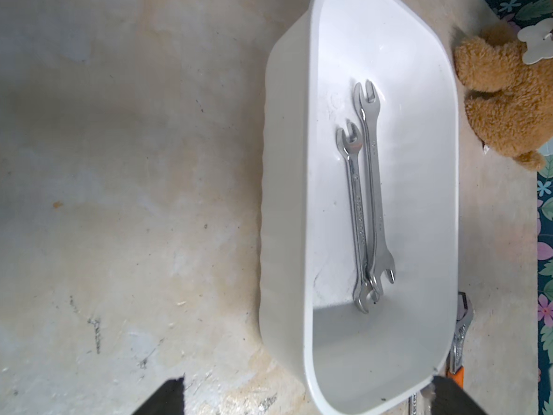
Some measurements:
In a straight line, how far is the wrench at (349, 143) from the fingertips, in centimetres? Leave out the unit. 19.6
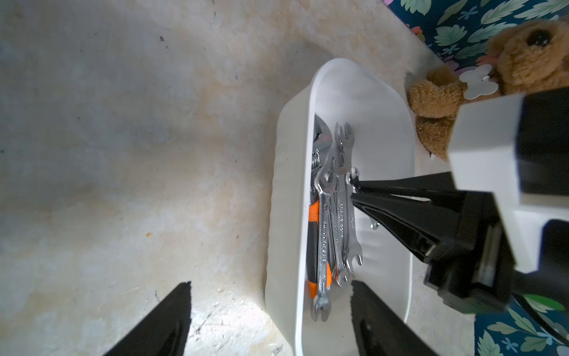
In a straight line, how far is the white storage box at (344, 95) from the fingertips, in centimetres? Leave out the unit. 18.2
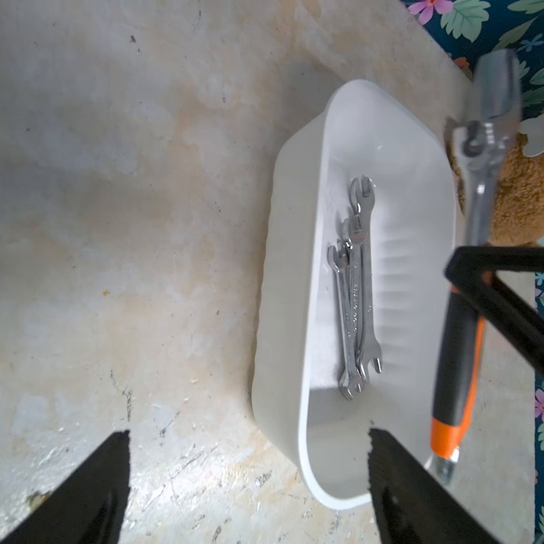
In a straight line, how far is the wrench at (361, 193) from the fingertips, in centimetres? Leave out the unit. 23.6
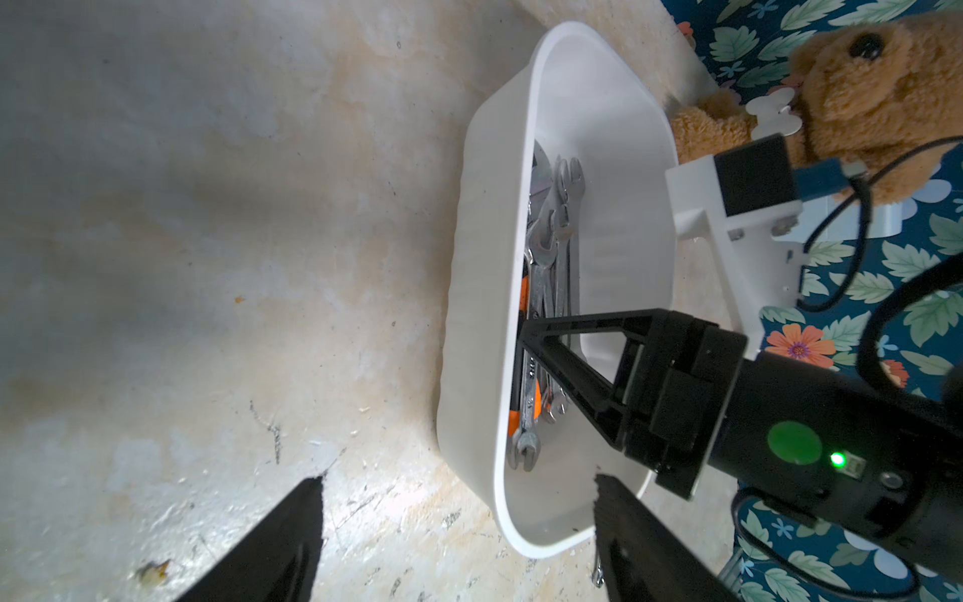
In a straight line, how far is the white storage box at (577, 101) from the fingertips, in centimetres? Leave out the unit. 20.9
